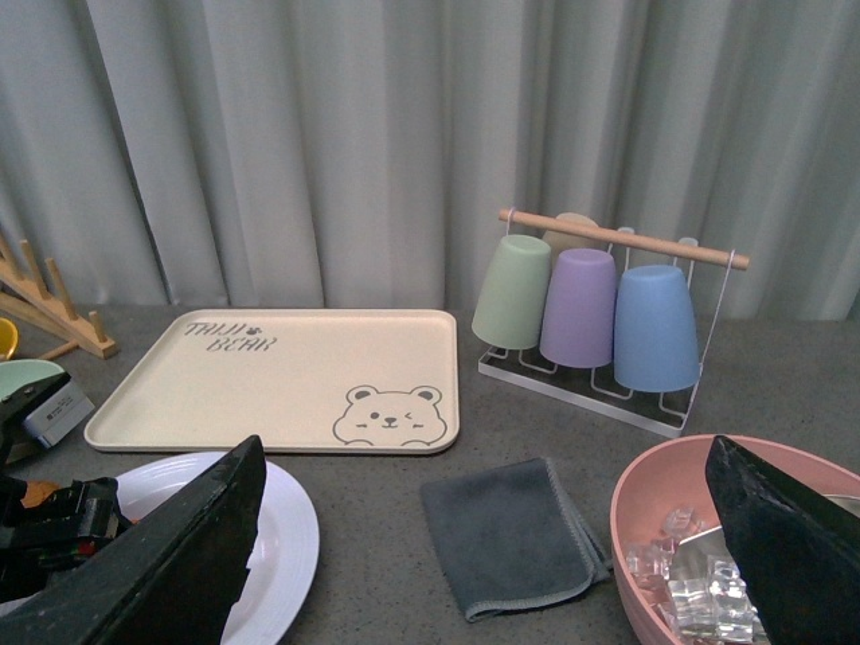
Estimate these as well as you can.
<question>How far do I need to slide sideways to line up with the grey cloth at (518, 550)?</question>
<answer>Looks like 0.059 m to the right.</answer>
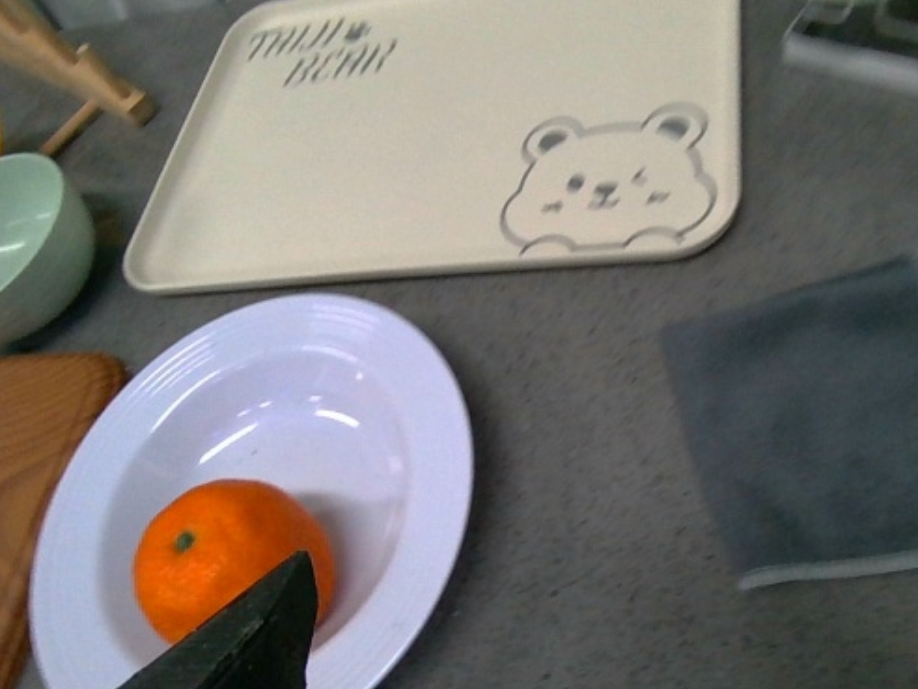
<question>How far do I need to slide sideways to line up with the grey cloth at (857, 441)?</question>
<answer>Looks like 0.115 m to the right.</answer>
